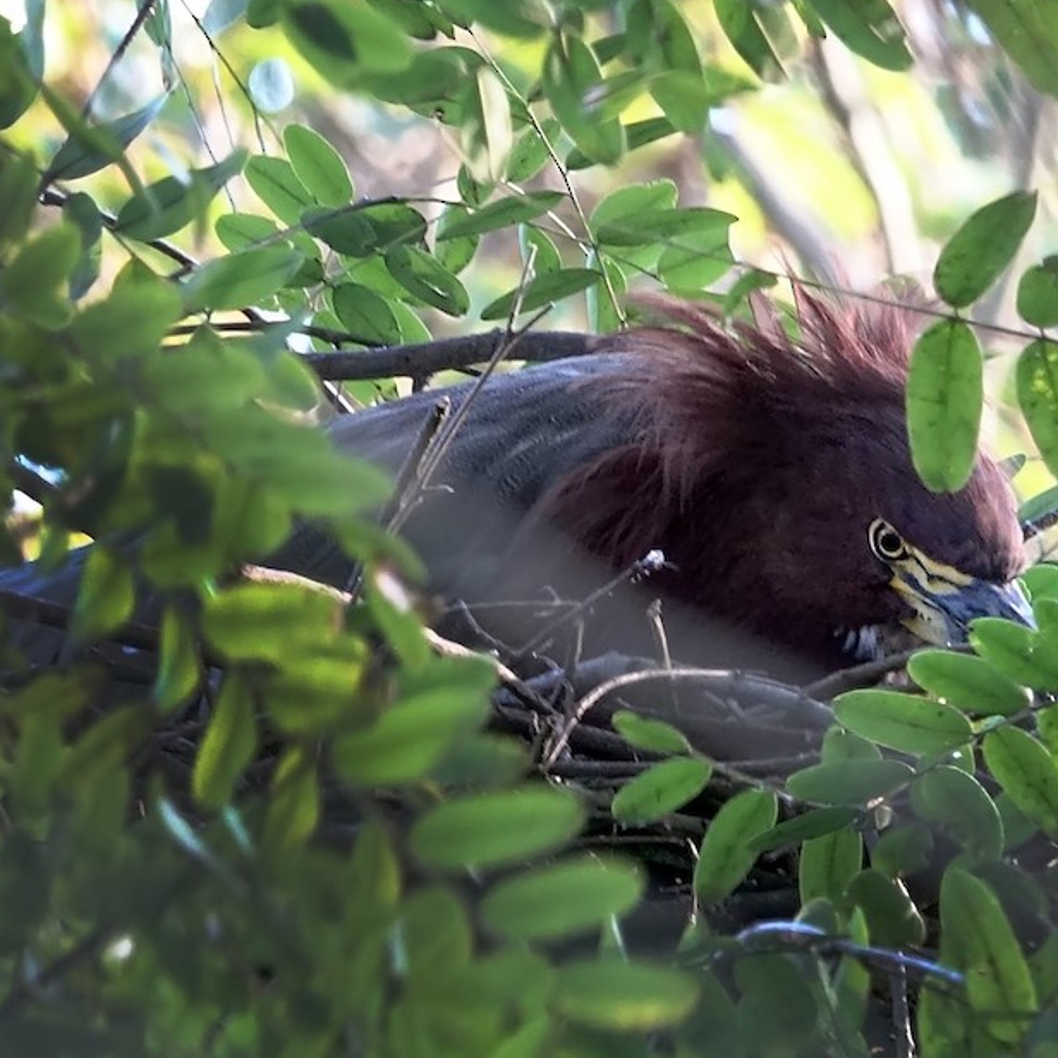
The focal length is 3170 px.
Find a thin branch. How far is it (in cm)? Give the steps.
Pixel: (449, 356)
Opposite edges: (304, 363), (598, 339)
Apparent size = sqrt((598 - 304)**2 + (363 - 339)**2) = 295 px
Physical size ~ 10.2 cm
Depth = focal length * physical size / apparent size = 3170 * 10.2 / 295 = 109.6 cm
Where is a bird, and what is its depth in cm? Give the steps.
Pixel: (687, 497)
Opposite edges: (11, 579), (1017, 514)
Apparent size = sqrt((1017 - 11)**2 + (579 - 514)**2) = 1008 px
Physical size ~ 39.4 cm
Depth = focal length * physical size / apparent size = 3170 * 39.4 / 1008 = 123.9 cm
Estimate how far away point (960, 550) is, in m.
1.222
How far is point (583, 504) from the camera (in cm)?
122.8
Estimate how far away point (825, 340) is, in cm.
126.6
